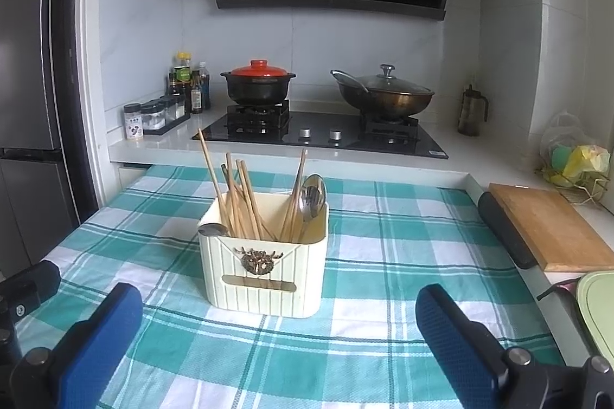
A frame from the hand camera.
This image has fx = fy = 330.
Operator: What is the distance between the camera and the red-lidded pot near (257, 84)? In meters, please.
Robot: about 1.03 m
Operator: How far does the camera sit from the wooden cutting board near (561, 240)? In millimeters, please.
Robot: about 430 mm
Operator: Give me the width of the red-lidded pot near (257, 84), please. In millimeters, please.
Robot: about 204 mm
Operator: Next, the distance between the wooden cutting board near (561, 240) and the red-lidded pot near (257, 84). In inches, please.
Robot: about 37 in
